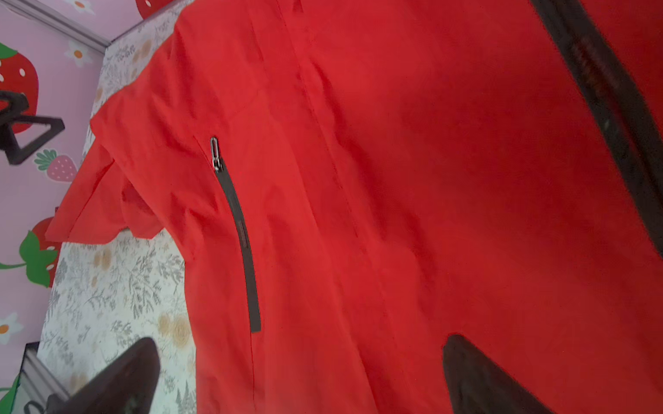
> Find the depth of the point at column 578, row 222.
17.2 cm
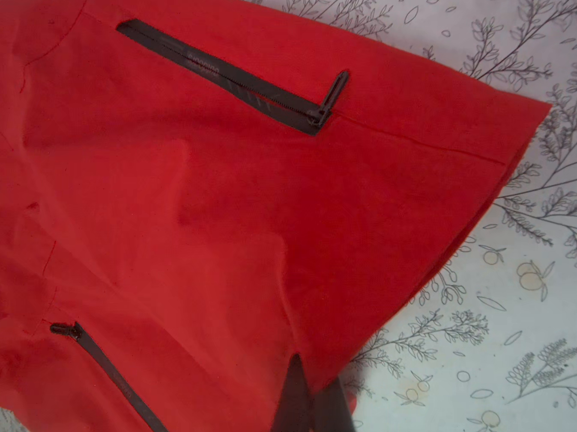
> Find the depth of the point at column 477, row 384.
15.3 cm
